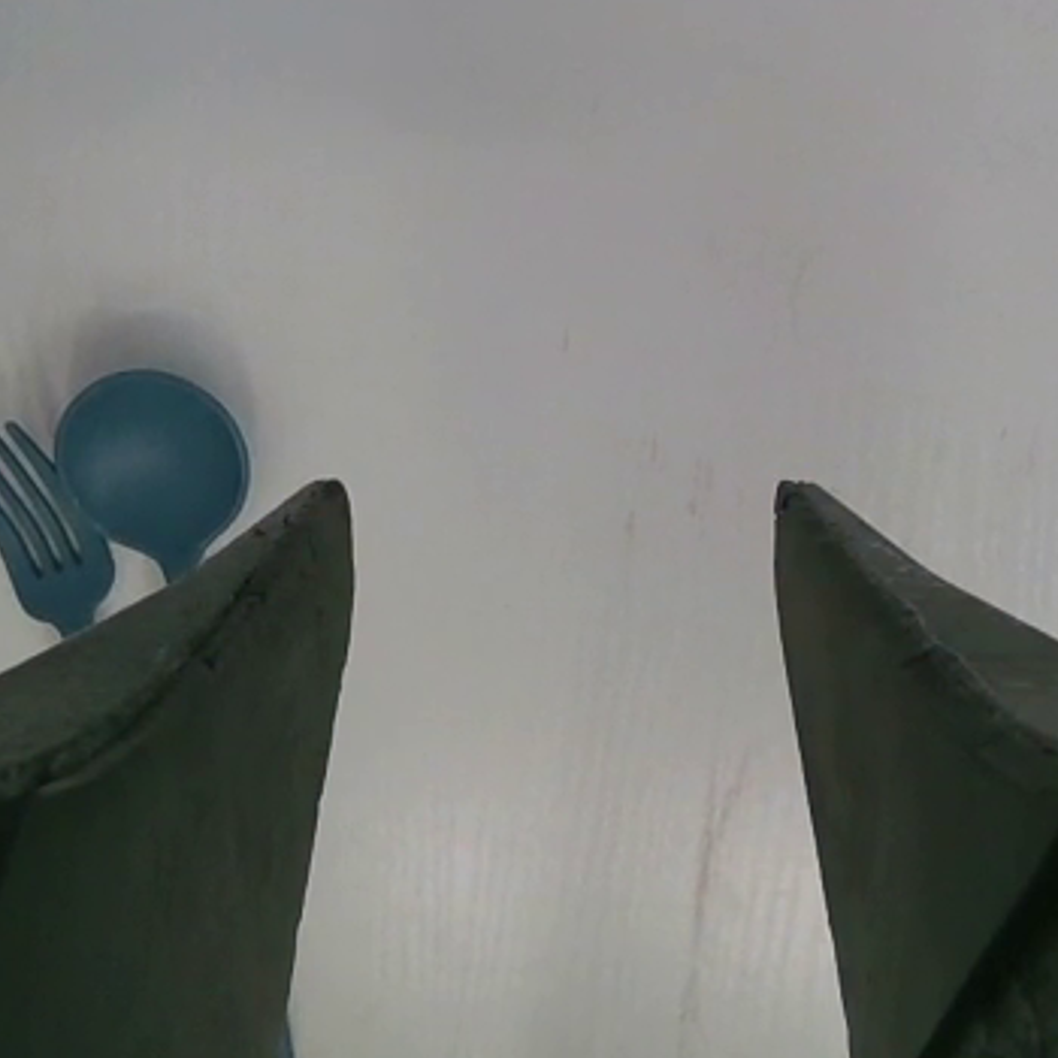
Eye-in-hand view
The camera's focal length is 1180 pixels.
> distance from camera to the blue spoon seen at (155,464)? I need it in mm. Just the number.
258
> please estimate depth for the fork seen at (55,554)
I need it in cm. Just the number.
26.8
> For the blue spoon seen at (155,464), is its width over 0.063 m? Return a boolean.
False
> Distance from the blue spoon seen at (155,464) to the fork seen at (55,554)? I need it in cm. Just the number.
3.6
